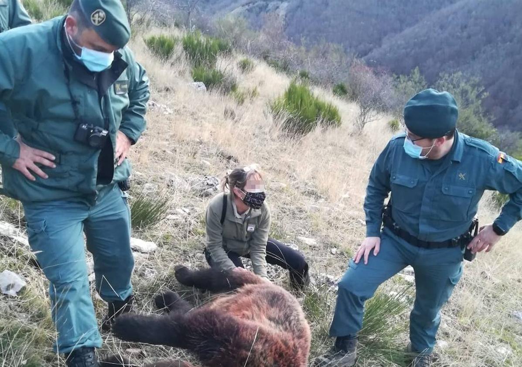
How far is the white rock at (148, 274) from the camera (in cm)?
363.3
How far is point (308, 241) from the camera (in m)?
5.172
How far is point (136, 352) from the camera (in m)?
2.920
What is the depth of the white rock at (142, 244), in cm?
384.2
